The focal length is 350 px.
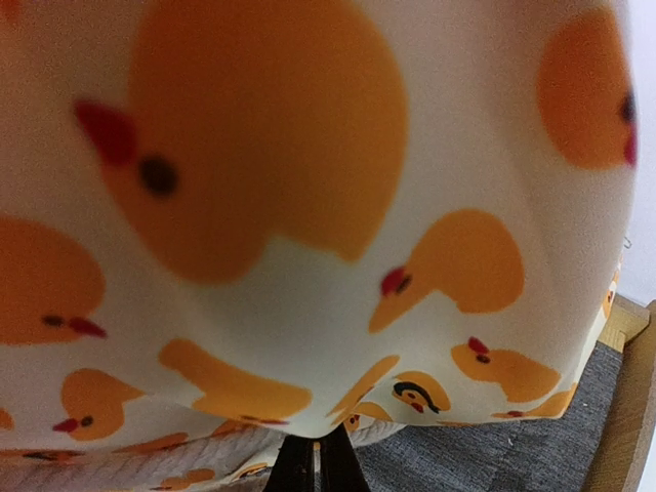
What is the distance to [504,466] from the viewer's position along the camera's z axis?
14.0 centimetres

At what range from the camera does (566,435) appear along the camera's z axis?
0.456 ft

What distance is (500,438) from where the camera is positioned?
15.2 cm

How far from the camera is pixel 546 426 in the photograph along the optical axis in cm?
14.6

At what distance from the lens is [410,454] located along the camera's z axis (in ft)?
0.518

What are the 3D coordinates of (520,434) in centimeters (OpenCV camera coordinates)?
(10.7, 10.0, 15.0)

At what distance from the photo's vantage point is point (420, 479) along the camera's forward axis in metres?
0.149

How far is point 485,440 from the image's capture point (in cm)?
15.4

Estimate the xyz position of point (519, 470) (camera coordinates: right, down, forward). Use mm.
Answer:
(102, 115, 136)

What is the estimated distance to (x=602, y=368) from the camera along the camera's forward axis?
15.6 cm

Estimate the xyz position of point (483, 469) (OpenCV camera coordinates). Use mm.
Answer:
(84, 115, 143)

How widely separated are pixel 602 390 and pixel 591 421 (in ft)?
0.071

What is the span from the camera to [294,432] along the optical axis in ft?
0.249
